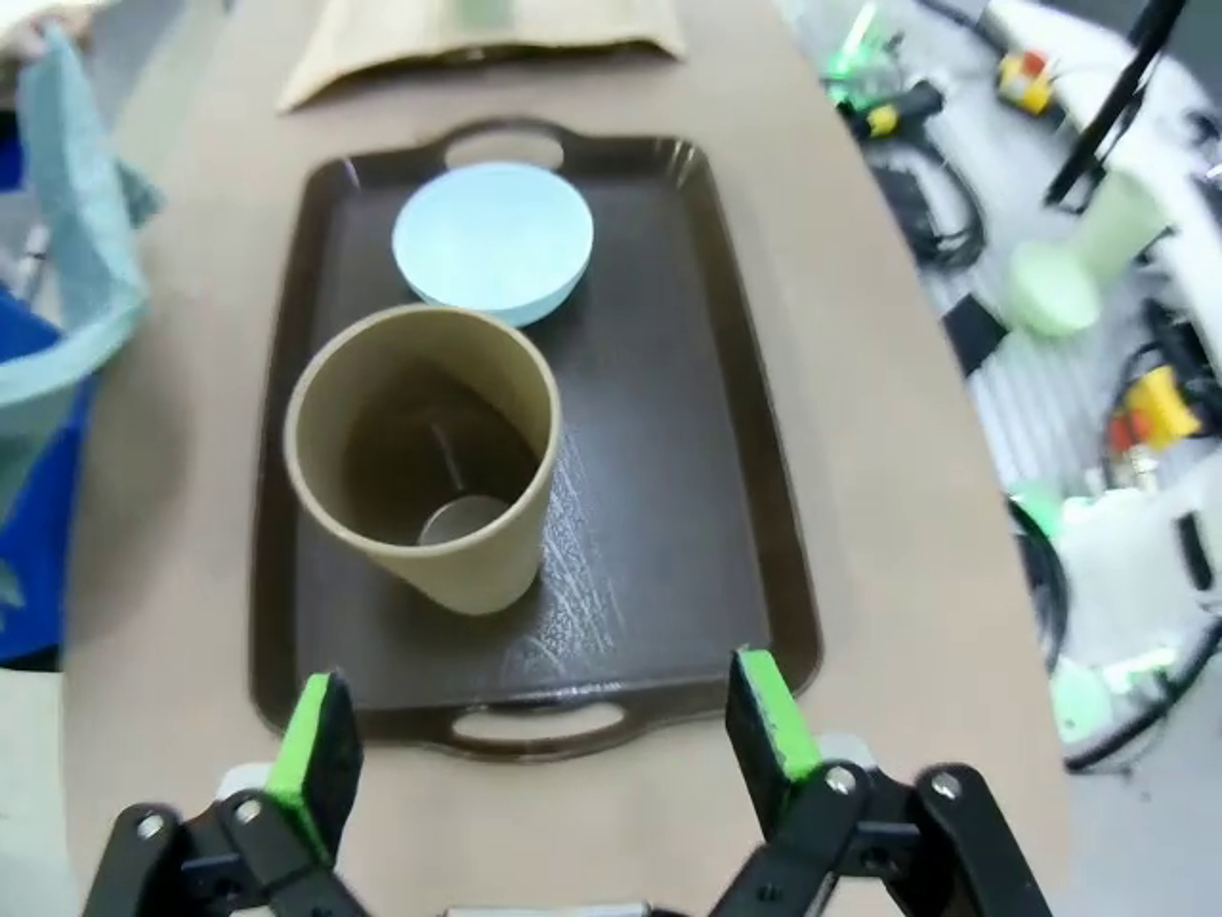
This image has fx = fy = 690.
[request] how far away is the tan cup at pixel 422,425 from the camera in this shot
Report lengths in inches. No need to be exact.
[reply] Approximately 11in.
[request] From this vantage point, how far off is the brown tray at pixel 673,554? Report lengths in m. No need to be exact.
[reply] It's about 0.36m away.
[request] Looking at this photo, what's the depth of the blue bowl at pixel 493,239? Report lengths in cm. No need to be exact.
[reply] Roughly 38cm.
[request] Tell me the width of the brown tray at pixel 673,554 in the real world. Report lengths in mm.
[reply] My estimate is 286mm.
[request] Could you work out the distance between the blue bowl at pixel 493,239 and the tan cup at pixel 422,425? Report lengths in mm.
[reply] It's about 144mm.
